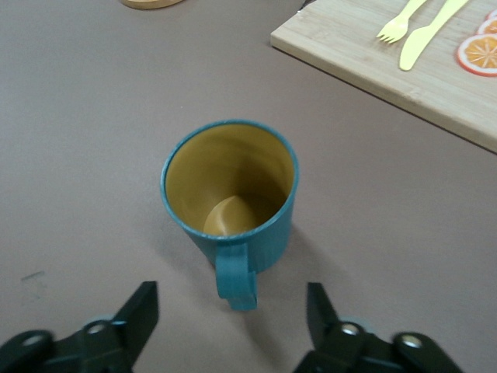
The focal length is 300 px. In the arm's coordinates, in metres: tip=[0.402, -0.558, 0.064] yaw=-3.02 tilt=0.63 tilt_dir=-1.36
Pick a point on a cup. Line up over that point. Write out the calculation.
Cup: at (232, 194)
Going straight down, the gripper lands at: (233, 305)
Error right in the picture ≈ -0.009 m
Error up in the picture ≈ 0.104 m
Picture right, in the arm's axes = (cos(yaw), sin(yaw)) = (cos(-3.02), sin(-3.02)) = (-0.993, -0.121)
Picture up, in the arm's axes = (-sin(yaw), cos(yaw)) = (0.121, -0.993)
Move = error right · picture right + error up · picture up = -0.009 · (-0.993, -0.121) + 0.104 · (0.121, -0.993) = (0.022, -0.102) m
Goal = tip + move = (0.402, -0.558) + (0.022, -0.102) = (0.424, -0.660) m
Distance to move = √(0.022² + (-0.102)²) = 0.104 m
Lined up before moving (within 0.02 m)? 0.104 ≥ 0.02, so no
